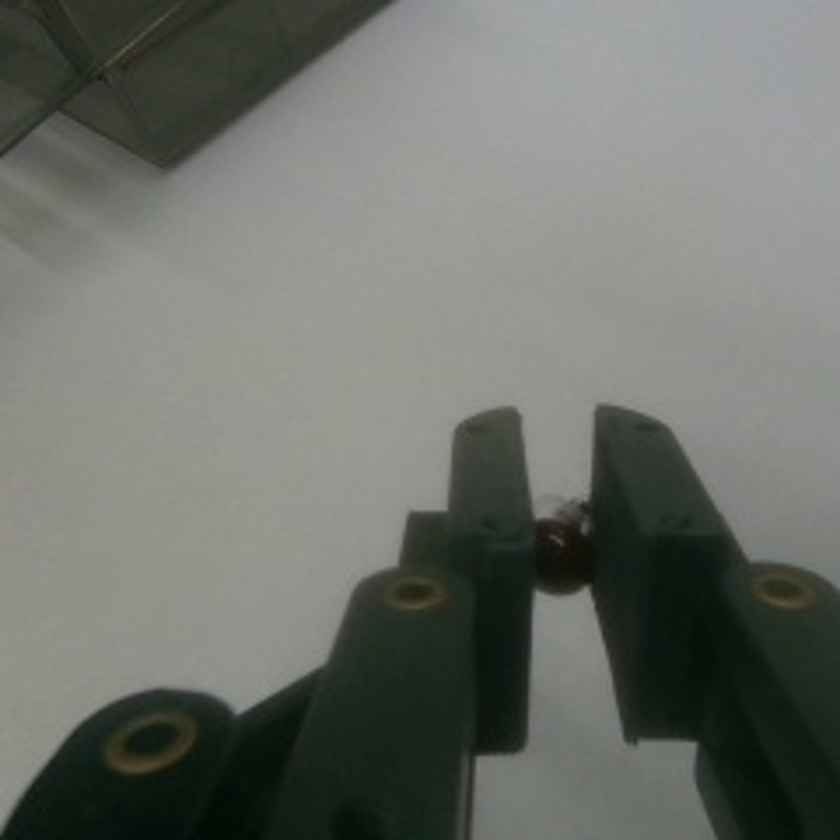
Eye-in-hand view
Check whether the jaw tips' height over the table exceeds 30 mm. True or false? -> true
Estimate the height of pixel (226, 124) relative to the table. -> 0 mm
